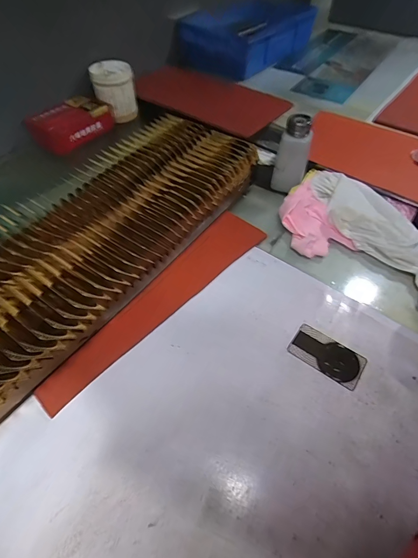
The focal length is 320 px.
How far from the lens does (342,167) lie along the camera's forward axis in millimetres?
704

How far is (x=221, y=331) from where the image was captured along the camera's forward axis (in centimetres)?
41.7

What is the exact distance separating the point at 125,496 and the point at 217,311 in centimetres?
22.8

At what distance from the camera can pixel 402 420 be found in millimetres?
345

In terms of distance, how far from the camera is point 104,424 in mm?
340

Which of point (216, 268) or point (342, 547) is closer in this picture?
point (342, 547)

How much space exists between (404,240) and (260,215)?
231 millimetres

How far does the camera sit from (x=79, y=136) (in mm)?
701

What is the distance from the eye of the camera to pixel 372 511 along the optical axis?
29.5 centimetres

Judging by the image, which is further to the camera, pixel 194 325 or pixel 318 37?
pixel 318 37

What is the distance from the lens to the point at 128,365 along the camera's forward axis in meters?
0.383

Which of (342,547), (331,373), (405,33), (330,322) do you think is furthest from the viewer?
(405,33)

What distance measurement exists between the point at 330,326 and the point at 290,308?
56 millimetres

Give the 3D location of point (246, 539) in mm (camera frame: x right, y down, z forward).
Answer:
(34, 234, 285)

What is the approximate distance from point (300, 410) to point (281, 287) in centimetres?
16.9

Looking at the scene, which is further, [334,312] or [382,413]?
[334,312]

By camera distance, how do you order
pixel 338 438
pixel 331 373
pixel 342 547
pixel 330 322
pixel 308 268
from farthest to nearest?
pixel 308 268 → pixel 330 322 → pixel 331 373 → pixel 338 438 → pixel 342 547

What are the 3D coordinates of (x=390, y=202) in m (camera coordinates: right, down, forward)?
(0.315, -0.132, 0.548)

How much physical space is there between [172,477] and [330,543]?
152 mm

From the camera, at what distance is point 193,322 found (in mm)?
425

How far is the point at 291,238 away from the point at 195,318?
213mm

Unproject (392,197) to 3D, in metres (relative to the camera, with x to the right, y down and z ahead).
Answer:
(0.319, -0.142, 0.550)

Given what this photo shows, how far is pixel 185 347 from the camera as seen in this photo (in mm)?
400
